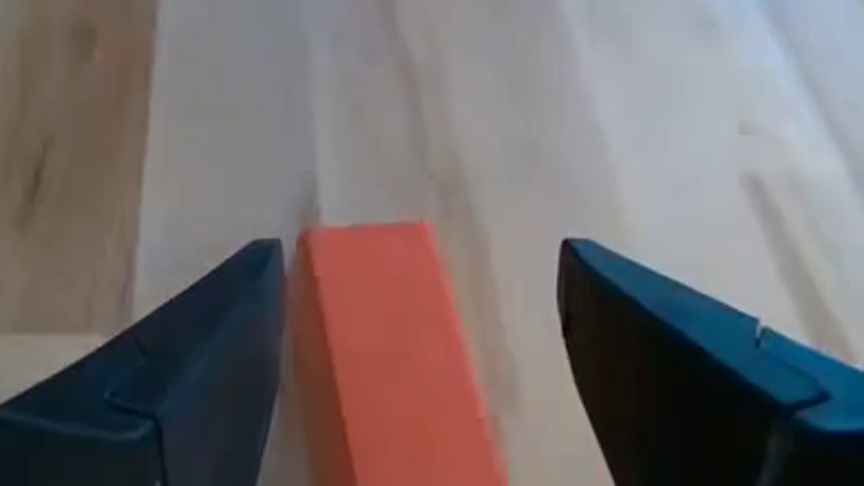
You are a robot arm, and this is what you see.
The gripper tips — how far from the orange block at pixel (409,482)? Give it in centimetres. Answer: 3.7 centimetres, roughly.
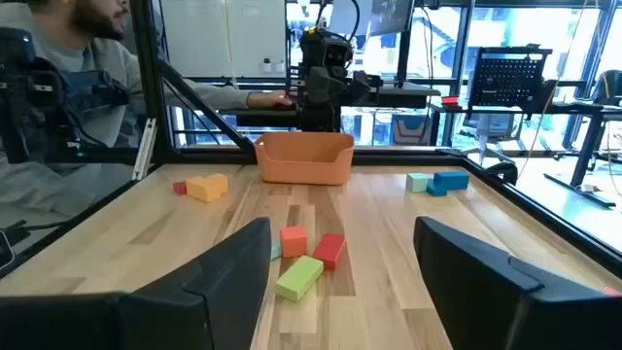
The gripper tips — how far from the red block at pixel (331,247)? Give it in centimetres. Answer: 30.4 centimetres, roughly.
